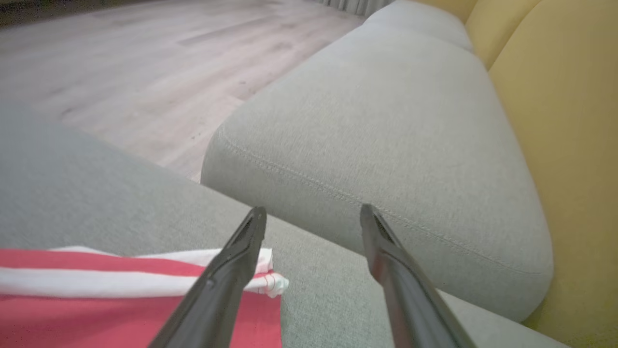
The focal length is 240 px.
Compare the depth of pixel column 97, row 13 and pixel column 219, row 224; which is closer to the camera? Return JSON. -> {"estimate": "pixel column 219, row 224"}
Say whether pixel column 253, row 178 is located less than 200 mm from the camera that shot this. Return JSON. -> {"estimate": false}
what is distance of pixel column 395, row 205 to the camera
Use millimeters. Return JSON. -> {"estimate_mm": 317}
Quick one: depth of pixel column 376, row 30, in millimeters? Return JSON. -> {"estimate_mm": 856}
